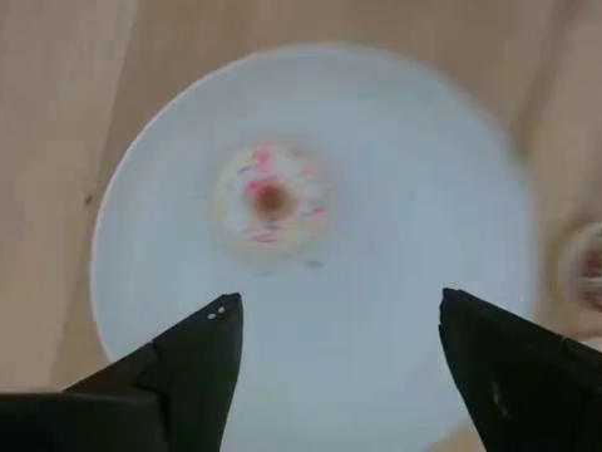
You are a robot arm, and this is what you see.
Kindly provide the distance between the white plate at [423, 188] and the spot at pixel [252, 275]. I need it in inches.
roughly 3.6 inches

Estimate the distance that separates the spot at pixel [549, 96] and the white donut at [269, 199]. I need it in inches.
roughly 6.0 inches

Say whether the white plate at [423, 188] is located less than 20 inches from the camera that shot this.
yes

